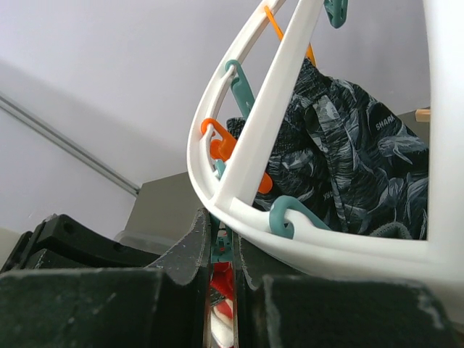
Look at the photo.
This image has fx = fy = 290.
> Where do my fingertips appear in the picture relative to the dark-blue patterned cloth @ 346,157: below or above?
In the picture, the fingertips are below the dark-blue patterned cloth @ 346,157.
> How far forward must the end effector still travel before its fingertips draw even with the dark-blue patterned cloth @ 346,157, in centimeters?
Depth-wise, along the approach, the dark-blue patterned cloth @ 346,157 lies in front of the fingers by 11.1 cm.
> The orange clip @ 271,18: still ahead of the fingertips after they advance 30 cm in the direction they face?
No
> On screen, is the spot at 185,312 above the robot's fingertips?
No.
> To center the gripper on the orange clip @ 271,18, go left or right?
In this image, the orange clip @ 271,18 sits on the gripper's right.
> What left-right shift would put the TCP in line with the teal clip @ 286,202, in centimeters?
Compared with the fingertips, the teal clip @ 286,202 sits off to the side by 2.6 cm right.
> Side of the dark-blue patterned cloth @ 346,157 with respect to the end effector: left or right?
The lateral correction needed for the dark-blue patterned cloth @ 346,157 is to the right.
